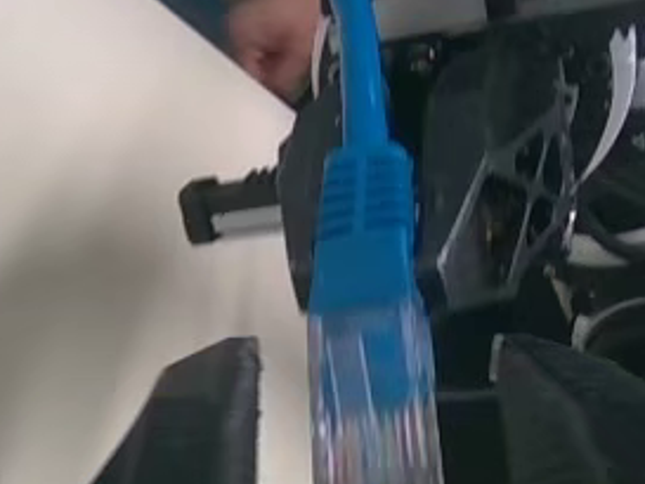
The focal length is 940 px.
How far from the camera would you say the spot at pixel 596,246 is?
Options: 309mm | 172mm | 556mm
309mm
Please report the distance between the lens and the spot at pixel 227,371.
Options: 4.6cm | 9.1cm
9.1cm
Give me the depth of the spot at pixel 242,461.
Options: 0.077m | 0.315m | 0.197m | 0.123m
0.077m
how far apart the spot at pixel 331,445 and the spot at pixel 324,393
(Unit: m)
0.005m
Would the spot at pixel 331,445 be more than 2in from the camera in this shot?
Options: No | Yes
Yes
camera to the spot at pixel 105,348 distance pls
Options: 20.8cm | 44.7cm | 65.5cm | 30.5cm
30.5cm
